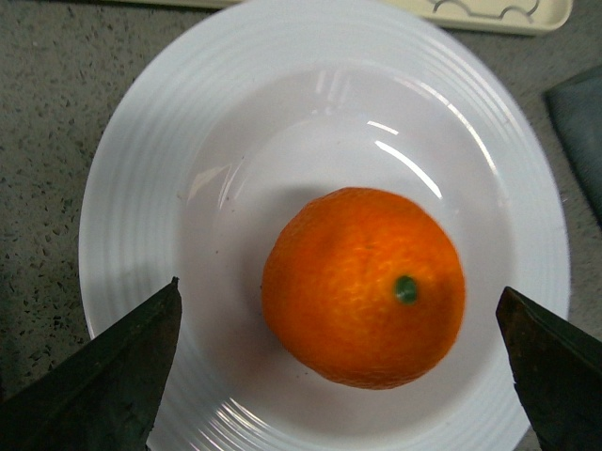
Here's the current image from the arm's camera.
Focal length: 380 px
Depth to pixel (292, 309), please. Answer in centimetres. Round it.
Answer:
12 centimetres.
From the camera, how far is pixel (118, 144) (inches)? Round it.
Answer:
5 inches.
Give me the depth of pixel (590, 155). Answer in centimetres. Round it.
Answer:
23 centimetres.
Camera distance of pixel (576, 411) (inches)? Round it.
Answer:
3 inches.
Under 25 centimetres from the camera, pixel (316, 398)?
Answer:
Yes.
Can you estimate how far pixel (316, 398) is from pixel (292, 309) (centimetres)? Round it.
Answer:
5 centimetres.
